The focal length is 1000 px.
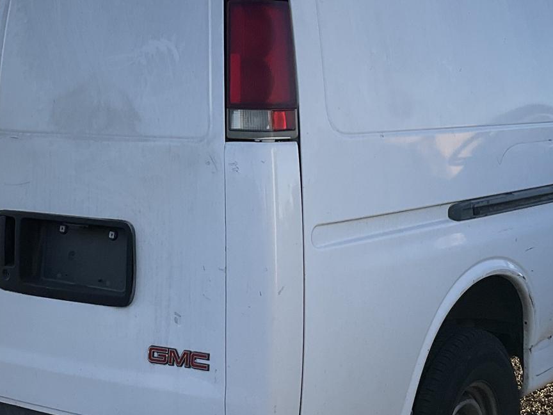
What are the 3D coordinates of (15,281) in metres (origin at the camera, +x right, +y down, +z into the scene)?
(-0.81, 0.23, 3.10)

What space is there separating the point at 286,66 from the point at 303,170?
11.5 inches

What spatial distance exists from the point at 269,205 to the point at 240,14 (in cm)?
54

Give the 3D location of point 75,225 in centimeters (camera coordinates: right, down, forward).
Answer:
(-60, 5, 300)

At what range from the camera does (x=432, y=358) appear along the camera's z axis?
3.44 metres

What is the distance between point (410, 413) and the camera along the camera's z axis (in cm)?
332

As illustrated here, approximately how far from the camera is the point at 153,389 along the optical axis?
2.86m

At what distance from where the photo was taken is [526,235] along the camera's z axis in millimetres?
3904

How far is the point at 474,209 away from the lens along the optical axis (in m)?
3.55

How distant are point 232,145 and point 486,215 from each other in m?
1.29

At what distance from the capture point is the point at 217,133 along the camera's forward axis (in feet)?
8.94

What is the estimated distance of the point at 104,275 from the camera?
2966 mm

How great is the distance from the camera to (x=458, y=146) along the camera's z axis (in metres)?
3.46

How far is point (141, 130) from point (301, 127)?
462mm

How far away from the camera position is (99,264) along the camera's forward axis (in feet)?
9.77

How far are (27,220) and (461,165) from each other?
4.83 ft

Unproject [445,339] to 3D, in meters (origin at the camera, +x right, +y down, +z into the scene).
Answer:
(0.59, 0.46, 3.50)

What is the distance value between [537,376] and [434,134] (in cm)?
137
